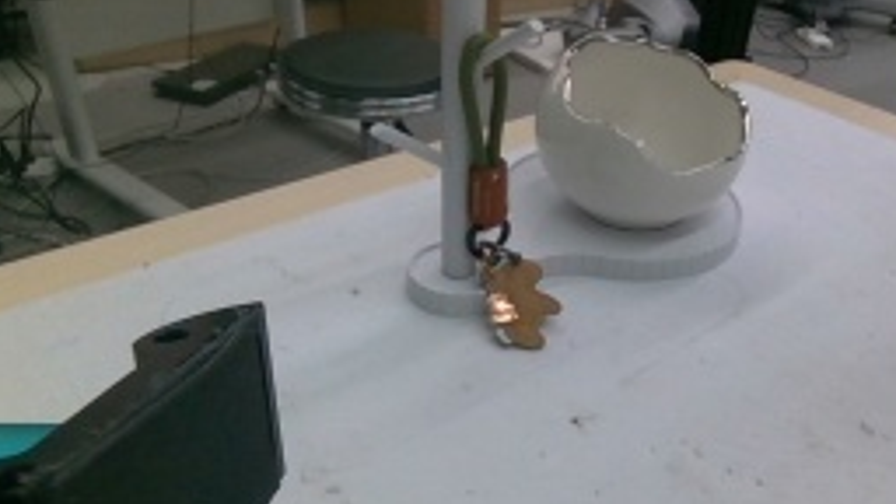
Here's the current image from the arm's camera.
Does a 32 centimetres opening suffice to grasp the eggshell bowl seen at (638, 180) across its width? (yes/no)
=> Yes
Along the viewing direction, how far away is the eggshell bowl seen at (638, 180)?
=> 440 millimetres
